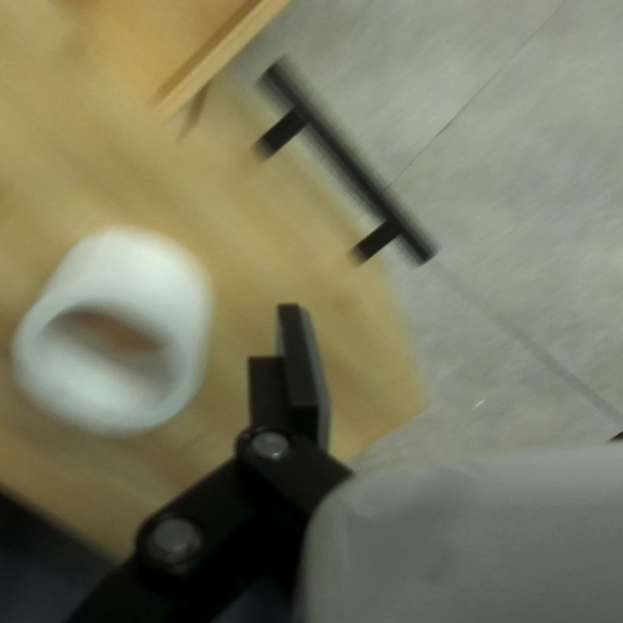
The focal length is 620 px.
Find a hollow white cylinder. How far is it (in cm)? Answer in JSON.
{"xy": [110, 340], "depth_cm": 25.3}
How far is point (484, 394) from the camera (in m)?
0.490
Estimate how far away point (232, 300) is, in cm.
25.6
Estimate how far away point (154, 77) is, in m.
0.216
